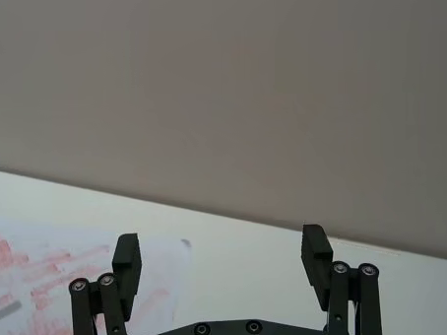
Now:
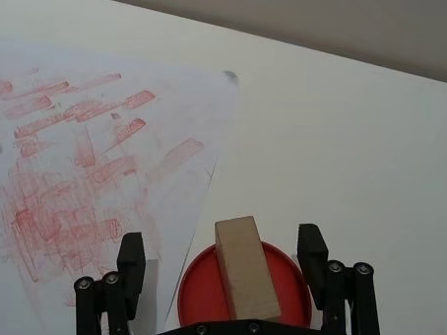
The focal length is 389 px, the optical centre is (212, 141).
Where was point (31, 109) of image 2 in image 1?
[43, 274]
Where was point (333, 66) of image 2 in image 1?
[253, 232]
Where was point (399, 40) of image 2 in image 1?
[293, 213]
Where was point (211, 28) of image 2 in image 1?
[171, 209]
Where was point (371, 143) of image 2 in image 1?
[280, 283]
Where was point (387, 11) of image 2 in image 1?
[281, 195]
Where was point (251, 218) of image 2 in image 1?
hidden
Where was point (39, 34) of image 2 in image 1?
[49, 220]
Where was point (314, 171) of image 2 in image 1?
[243, 305]
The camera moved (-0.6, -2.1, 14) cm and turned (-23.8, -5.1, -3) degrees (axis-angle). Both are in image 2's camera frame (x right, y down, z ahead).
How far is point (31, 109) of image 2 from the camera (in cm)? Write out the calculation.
Same point in image 1: (43, 274)
Lens distortion: small
With the camera's turn undone = (43, 274) rotated by (23.8, 5.1, 3) degrees = (88, 99)
Shift in x = 88 - 31 = 57 px
Pixels from centre = 88 - 212 = -124 px
Depth = (focal length · move right - pixels from centre · move ahead) / shift = (389 · (-0.6) - (-124) · 14) / 57 = (-233.4 - (-1736)) / 57 = 1502.6 / 57 = 26.4 cm
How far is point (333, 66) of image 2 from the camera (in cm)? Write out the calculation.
Same point in image 1: (253, 232)
Lens distortion: small
With the camera's turn undone = (253, 232) rotated by (23.8, 5.1, 3) degrees = (288, 71)
Shift in x = 288 - 333 = -45 px
Pixels from centre = 288 - 212 = 76 px
Depth = (focal length · move right - pixels from centre · move ahead) / shift = (389 · (-0.6) - 76 · 14) / (-45) = (-233.4 - 1064) / (-45) = -1297.4 / (-45) = 28.8 cm
